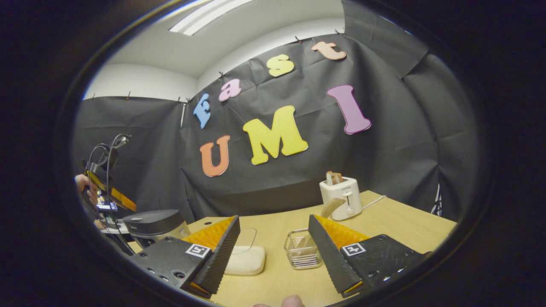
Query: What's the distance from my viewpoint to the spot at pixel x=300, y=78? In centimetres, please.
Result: 73.4 cm
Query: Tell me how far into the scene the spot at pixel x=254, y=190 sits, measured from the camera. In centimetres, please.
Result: 85.1 cm
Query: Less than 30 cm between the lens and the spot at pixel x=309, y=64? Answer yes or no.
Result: no
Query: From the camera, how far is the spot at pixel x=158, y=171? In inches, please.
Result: 37.8 in
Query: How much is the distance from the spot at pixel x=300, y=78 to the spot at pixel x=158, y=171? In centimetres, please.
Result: 141.7 cm
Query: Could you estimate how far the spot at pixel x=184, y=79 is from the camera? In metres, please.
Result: 1.662 m
